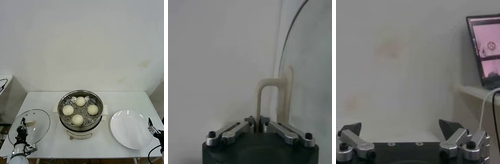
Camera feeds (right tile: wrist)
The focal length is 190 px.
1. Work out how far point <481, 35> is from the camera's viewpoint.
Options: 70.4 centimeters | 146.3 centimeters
70.4 centimeters
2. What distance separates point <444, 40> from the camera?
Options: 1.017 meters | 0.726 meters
0.726 meters
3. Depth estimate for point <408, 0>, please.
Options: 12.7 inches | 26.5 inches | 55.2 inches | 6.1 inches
26.5 inches
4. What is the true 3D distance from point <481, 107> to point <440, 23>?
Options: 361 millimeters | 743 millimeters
361 millimeters
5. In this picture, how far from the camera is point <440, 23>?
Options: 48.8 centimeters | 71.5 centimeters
71.5 centimeters
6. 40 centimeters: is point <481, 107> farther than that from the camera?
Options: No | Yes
Yes
